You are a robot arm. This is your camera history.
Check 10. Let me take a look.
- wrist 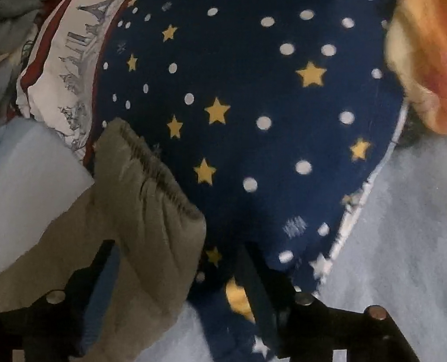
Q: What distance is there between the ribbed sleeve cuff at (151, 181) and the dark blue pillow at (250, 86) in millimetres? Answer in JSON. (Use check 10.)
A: {"answer_mm": 80}
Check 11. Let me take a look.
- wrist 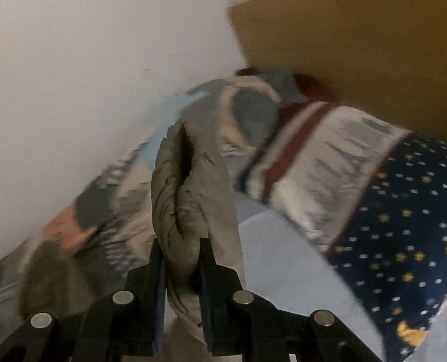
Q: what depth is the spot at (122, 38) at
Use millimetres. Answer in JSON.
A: {"answer_mm": 785}
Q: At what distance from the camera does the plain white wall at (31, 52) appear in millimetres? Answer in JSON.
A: {"answer_mm": 646}
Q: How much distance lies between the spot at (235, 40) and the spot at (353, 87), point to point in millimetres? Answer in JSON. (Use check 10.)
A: {"answer_mm": 72}
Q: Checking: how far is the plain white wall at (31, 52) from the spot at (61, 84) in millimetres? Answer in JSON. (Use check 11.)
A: {"answer_mm": 169}
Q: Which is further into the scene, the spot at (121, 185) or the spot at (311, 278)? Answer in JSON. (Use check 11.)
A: {"answer": "spot at (121, 185)"}
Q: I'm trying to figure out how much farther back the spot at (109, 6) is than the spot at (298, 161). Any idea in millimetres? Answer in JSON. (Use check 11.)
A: {"answer_mm": 125}
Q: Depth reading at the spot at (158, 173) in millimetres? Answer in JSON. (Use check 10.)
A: {"answer_mm": 156}
